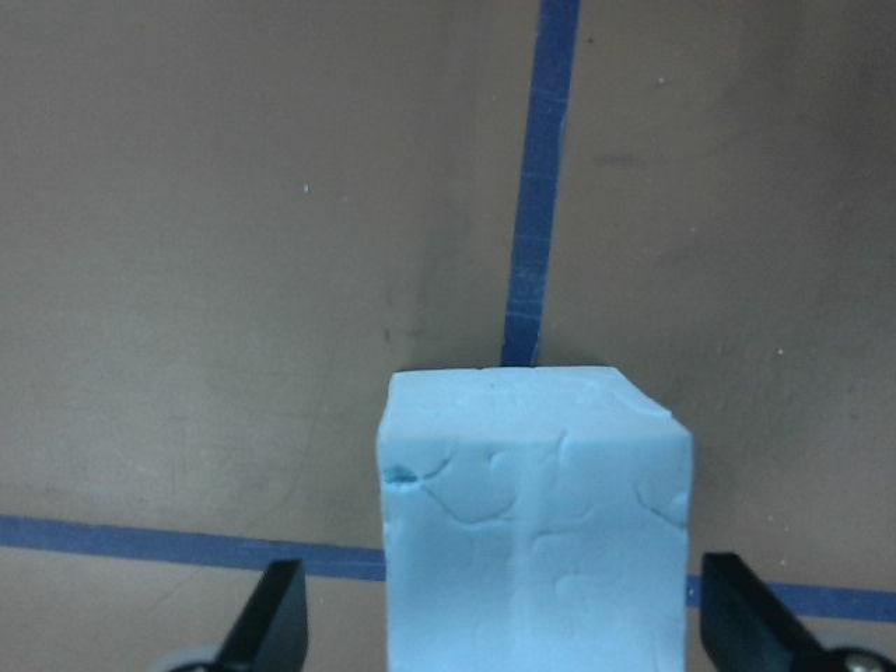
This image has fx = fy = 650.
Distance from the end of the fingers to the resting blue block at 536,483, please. 0.048 meters
